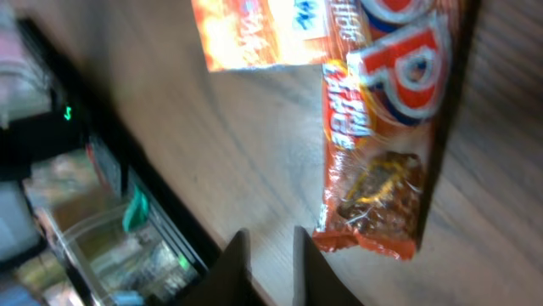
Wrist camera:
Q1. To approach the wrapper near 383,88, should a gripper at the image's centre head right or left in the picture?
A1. right

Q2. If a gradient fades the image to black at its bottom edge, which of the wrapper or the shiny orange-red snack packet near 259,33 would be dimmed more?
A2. the wrapper

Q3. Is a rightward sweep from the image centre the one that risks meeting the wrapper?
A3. yes

